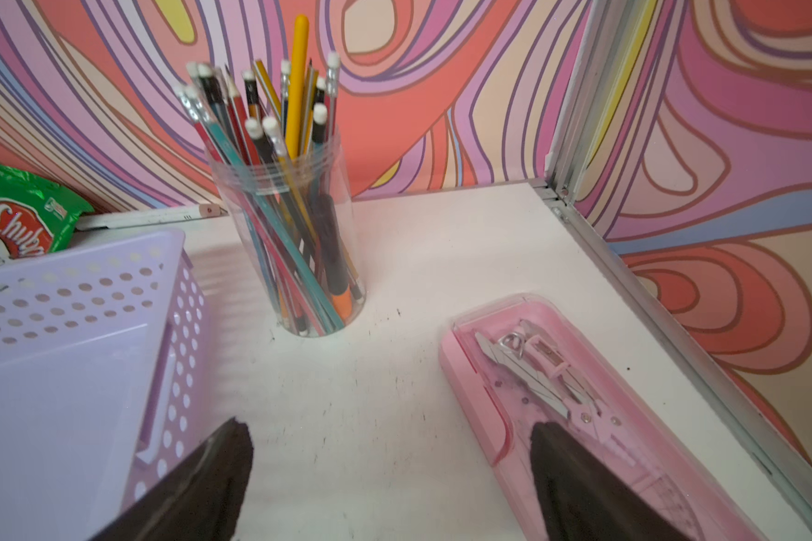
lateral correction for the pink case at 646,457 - right
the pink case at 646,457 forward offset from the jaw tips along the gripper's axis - 5.8 centimetres
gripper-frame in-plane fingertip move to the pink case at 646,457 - right: 15.1 centimetres, down: 9.4 centimetres
